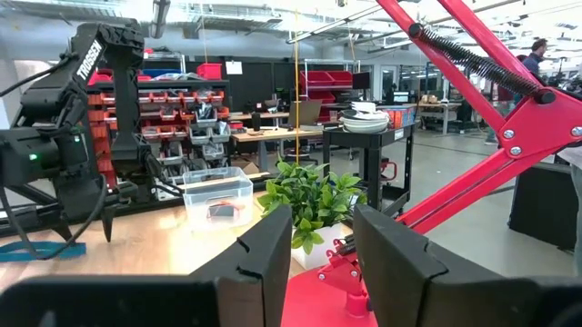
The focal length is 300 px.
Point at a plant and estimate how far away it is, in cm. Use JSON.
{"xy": [318, 198], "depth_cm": 40.0}
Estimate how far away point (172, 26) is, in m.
4.662
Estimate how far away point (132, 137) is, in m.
0.631
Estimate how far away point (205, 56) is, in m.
4.647
